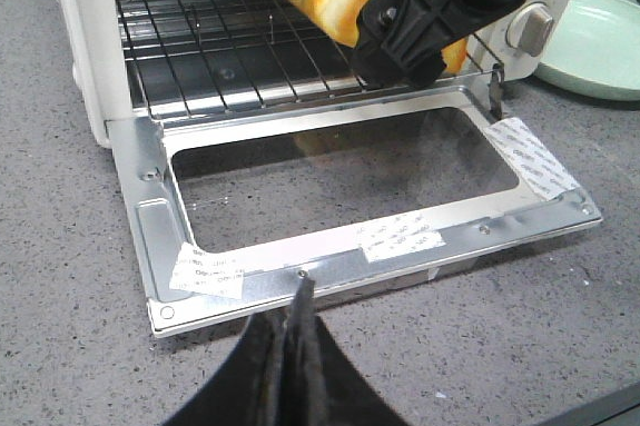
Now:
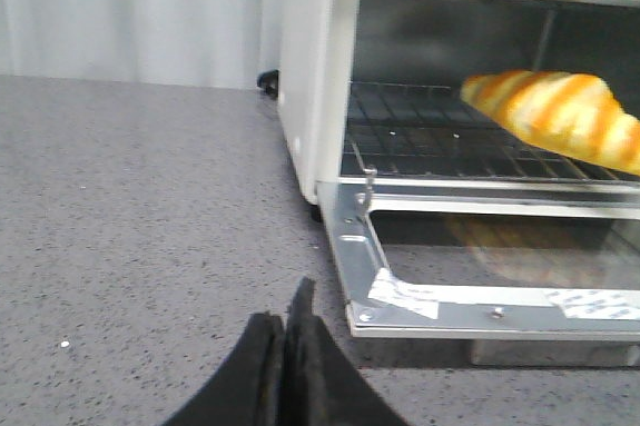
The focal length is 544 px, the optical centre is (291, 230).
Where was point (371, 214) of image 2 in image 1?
[173, 157]
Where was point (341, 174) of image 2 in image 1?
[135, 104]
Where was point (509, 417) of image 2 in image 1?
hidden
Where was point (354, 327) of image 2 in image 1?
[155, 331]
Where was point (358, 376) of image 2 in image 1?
on the gripper
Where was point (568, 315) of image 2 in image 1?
[370, 258]
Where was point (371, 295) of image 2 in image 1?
[172, 285]
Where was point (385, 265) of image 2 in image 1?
[189, 236]
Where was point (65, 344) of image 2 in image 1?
out of view
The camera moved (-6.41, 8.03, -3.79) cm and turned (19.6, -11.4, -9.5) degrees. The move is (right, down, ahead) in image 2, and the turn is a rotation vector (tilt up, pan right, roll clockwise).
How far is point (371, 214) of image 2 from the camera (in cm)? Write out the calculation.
Match in image 1: (173, 157)
Lens distortion: small
Without the rotation = (173, 157) rotated by (-19.6, 11.4, 9.5) degrees = (281, 335)
Shift in y = 335 − 214 = 121 px
Pixels from centre = 335 − 230 = 105 px
Depth = (focal length × move down − pixels from centre × move ahead) ÷ shift = (544 × 8.03 − 105 × (-3.79)) ÷ 121 = (4368.32 − (-397.95)) ÷ 121 = 4766.27 ÷ 121 = 39.4 cm
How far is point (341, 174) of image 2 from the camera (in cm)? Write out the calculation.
Match in image 1: (135, 104)
Lens distortion: small
Without the rotation = (135, 104) rotated by (-19.6, 11.4, 9.5) degrees = (256, 279)
Shift in y = 279 − 174 = 105 px
Pixels from centre = 279 − 230 = 49 px
Depth = (focal length × move down − pixels from centre × move ahead) ÷ shift = (544 × 8.03 − 49 × (-3.79)) ÷ 105 = (4368.32 − (-185.71)) ÷ 105 = 4554.03 ÷ 105 = 43.4 cm
